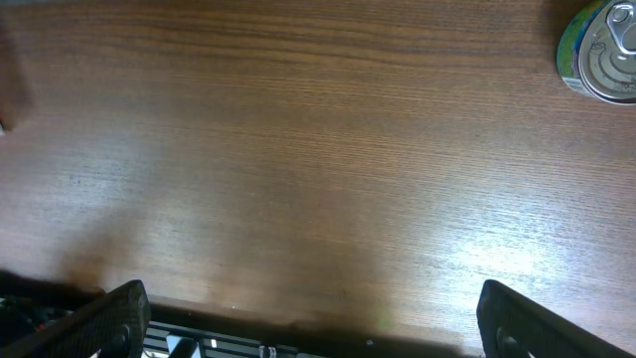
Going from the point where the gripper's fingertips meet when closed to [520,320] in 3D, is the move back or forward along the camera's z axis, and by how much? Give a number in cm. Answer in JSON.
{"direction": "back", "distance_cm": 2.0}

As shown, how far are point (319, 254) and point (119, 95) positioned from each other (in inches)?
10.35

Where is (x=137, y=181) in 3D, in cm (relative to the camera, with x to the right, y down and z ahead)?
(-19.9, 0.4, 35.9)

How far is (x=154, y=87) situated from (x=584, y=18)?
0.35 m

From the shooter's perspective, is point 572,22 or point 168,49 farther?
point 168,49

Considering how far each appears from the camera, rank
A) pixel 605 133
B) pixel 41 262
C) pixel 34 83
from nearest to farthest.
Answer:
pixel 605 133 → pixel 34 83 → pixel 41 262

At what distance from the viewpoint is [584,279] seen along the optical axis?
307 millimetres

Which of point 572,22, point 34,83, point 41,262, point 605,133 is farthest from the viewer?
point 41,262

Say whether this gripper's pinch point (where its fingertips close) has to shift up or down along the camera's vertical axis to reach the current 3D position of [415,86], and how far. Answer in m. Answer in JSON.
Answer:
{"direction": "up", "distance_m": 0.112}

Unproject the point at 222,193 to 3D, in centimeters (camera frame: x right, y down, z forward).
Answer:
(-9.9, 1.6, 34.5)

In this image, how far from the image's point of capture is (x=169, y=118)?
0.32 m

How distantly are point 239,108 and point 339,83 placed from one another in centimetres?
9.7

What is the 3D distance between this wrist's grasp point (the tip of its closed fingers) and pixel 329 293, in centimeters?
29.1

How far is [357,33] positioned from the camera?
0.26m

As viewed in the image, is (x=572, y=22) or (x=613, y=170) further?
(x=613, y=170)

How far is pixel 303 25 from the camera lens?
0.27 m

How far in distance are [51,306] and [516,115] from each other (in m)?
0.60

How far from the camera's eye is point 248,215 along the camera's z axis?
1.145 feet

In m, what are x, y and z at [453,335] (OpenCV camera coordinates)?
(0.156, 0.177, 0.359)

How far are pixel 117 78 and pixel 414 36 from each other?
0.28 metres

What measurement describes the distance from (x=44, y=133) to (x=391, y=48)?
383 millimetres

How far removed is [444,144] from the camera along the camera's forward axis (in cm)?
28.4

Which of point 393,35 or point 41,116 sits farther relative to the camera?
point 41,116

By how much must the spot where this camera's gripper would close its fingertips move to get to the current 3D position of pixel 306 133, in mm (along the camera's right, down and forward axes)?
(-8, -76, 208)

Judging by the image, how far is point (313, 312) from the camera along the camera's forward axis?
0.38 m

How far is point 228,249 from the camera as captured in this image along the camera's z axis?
37.1cm

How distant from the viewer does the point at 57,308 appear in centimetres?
43.7
